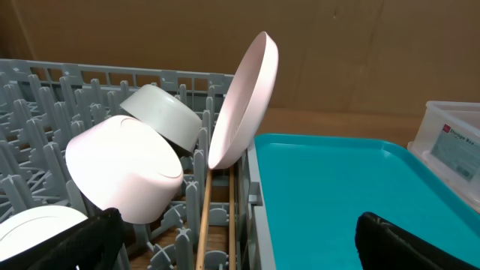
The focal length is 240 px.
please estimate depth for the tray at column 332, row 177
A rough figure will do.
39 centimetres from the camera.

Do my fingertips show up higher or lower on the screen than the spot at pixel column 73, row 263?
The fingertips are higher in the image.

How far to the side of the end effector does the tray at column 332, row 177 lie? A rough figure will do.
My estimate is 15 centimetres to the right.

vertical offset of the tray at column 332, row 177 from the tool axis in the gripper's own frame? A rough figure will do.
Shift 16 centimetres down.

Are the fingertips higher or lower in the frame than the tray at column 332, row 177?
The fingertips are lower in the frame.

